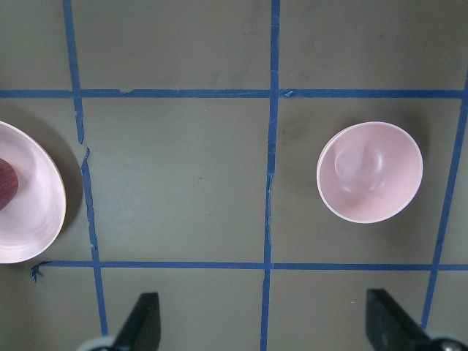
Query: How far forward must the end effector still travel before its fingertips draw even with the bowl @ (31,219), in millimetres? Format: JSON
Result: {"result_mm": 291}
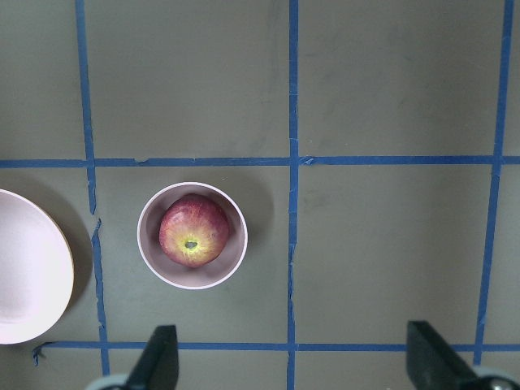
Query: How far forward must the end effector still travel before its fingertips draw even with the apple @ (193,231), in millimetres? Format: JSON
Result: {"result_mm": 228}
